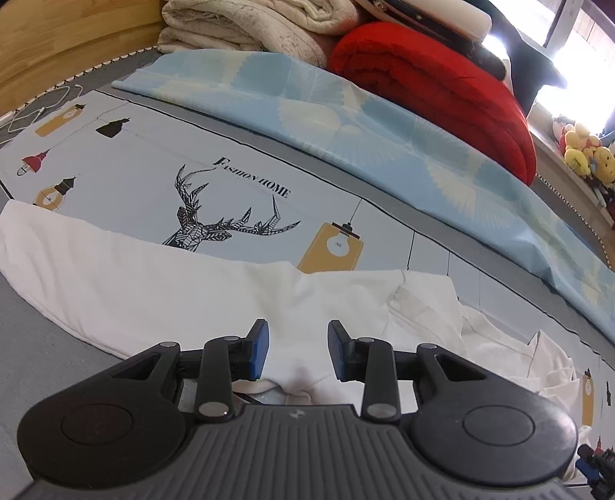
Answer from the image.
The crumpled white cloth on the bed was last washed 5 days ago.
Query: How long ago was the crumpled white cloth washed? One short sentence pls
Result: The crumpled white cloth was last washed 5 days ago.
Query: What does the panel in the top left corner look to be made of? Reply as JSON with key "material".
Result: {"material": "wood"}
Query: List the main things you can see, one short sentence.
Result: I can see a bed with a deer-print sheet, a crumpled white cloth, a patterned strip of cloth, folded blankets, a rounded cushion-like bundle, some soft toys and two black gripper jaws.
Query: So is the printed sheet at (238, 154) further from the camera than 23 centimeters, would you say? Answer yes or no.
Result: Yes
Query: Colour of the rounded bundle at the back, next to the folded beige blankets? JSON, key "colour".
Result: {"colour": "red"}
